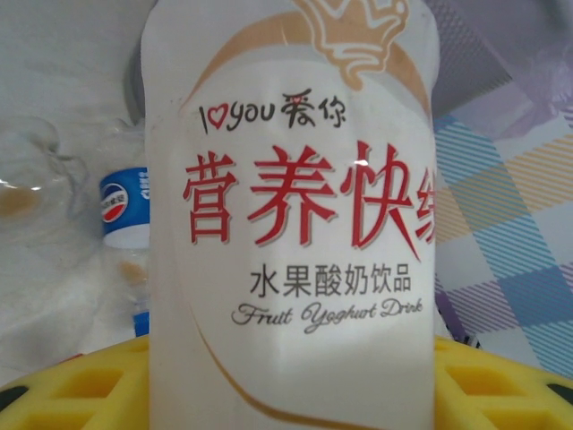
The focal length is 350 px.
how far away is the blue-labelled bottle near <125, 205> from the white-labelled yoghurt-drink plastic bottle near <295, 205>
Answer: 8.1in
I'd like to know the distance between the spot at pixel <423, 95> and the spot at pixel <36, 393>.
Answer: 3.3in
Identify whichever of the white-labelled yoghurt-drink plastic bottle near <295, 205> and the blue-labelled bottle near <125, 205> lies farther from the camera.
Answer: the blue-labelled bottle
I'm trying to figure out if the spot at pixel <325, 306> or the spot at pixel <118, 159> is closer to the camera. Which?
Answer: the spot at pixel <325, 306>
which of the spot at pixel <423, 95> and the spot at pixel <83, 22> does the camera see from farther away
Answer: the spot at pixel <83, 22>
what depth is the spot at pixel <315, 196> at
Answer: 2.0in
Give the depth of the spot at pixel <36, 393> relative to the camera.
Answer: 2.4in
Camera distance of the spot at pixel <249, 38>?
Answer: 2.0in
